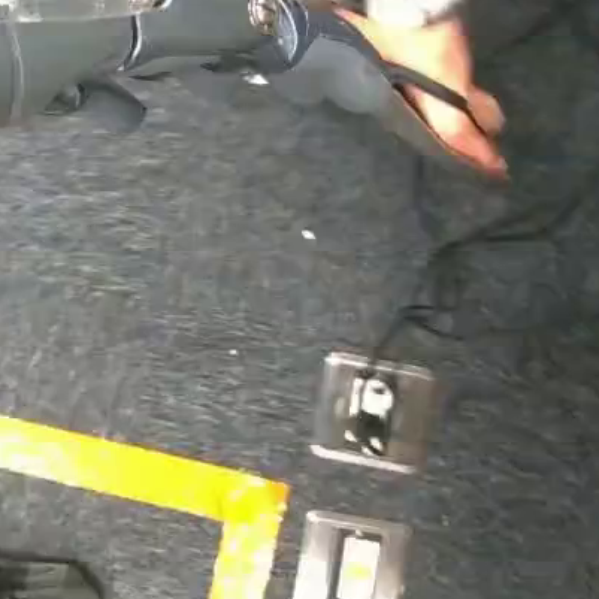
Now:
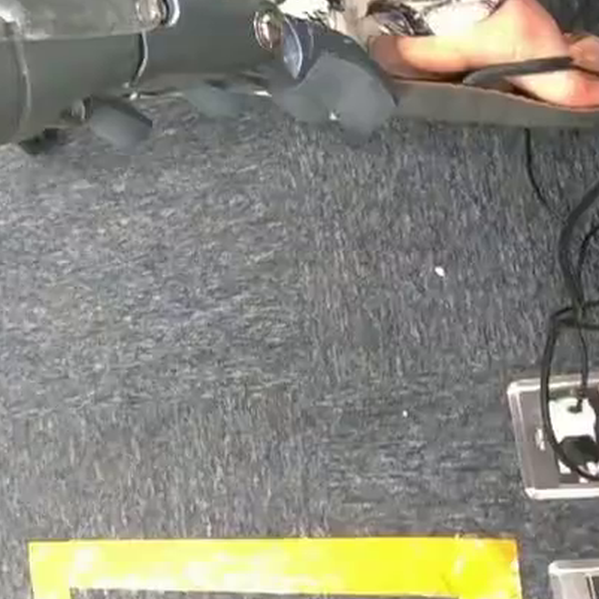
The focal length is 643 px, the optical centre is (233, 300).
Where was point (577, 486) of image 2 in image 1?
[354, 453]
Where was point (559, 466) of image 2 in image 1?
[345, 433]
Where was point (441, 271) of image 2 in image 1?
[308, 234]
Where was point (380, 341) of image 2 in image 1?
[232, 280]
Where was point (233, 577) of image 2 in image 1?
[22, 458]
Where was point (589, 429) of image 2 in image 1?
[382, 410]
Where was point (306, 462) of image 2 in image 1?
[127, 370]
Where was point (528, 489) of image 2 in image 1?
[314, 445]
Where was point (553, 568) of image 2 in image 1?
[311, 515]
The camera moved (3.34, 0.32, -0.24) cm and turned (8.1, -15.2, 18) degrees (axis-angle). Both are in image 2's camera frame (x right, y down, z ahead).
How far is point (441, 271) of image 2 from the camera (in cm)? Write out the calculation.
Same point in image 1: (308, 234)
Lens distortion: small
Without the rotation = (308, 234) rotated by (-8.1, 15.2, -18) degrees = (475, 274)
Disparity in x = 475 - 441 = 34 px
Pixels from centre = 475 - 233 = 242 px
Depth = (focal length · move right - pixels from centre · move ahead) / disparity = (643 · 3.34 - 242 · (-0.24)) / 34 = (2147.62 - (-58.08)) / 34 = 2205.7 / 34 = 64.9 cm
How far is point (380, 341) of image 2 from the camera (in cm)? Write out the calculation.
Same point in image 1: (232, 280)
Lens distortion: small
Without the rotation = (232, 280) rotated by (-8.1, 15.2, -18) degrees = (413, 345)
Disparity in x = 413 - 380 = 33 px
Pixels from centre = 413 - 233 = 180 px
Depth = (focal length · move right - pixels from centre · move ahead) / disparity = (643 · 3.34 - 180 · (-0.24)) / 33 = (2147.62 - (-43.2)) / 33 = 2190.82 / 33 = 66.4 cm
